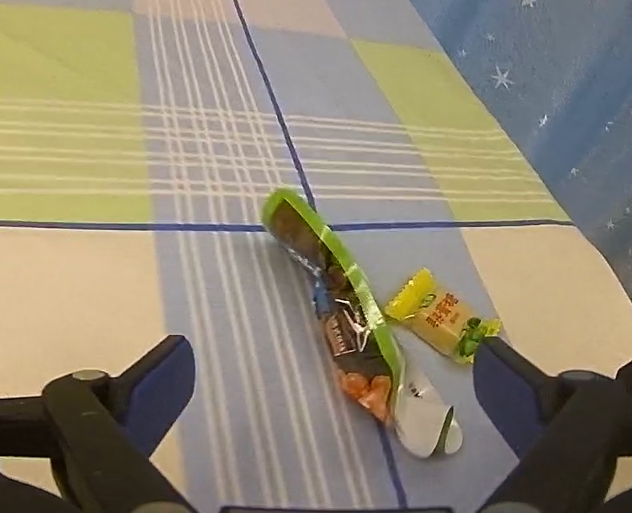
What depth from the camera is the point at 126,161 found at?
25.4cm

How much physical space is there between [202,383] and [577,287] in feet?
0.657

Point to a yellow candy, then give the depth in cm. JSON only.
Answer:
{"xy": [438, 315], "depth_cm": 24.1}

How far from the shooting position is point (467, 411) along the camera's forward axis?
22.5 cm

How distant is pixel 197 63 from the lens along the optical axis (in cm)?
31.8

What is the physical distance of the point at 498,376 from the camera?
4.94 inches

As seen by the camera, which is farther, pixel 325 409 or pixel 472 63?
pixel 472 63

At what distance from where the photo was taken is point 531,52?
67.7cm

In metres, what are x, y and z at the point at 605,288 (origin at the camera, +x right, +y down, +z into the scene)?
(0.157, 0.020, 0.301)

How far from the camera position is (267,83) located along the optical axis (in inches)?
12.81

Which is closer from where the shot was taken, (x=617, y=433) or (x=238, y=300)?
(x=617, y=433)

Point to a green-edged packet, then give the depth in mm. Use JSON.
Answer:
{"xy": [345, 311], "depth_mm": 210}

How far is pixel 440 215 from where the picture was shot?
29.5 cm

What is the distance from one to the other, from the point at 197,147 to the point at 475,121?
0.187 meters

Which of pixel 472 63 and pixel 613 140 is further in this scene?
pixel 613 140

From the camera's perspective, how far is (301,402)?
20.8 centimetres

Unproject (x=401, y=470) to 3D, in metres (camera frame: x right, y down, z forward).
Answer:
(0.030, 0.076, 0.202)

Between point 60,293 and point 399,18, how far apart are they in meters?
0.350

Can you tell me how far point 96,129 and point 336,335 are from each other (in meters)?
0.147
